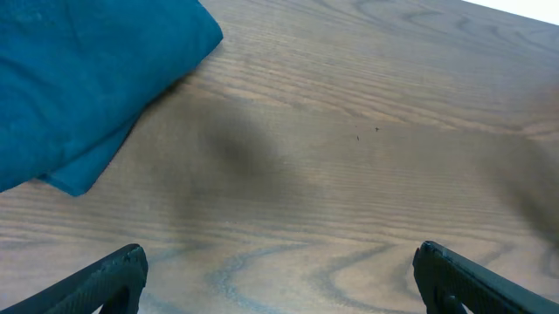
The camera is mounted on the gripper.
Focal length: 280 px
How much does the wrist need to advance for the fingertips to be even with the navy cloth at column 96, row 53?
Around 0.206m forward.

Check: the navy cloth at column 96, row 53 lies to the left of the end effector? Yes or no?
yes

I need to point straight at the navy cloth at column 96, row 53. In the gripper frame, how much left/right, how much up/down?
The gripper should go 0.172m left and 0.044m up.

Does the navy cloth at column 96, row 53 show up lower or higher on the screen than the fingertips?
The navy cloth at column 96, row 53 is higher in the image.

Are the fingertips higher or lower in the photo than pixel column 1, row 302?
The fingertips are higher in the photo.

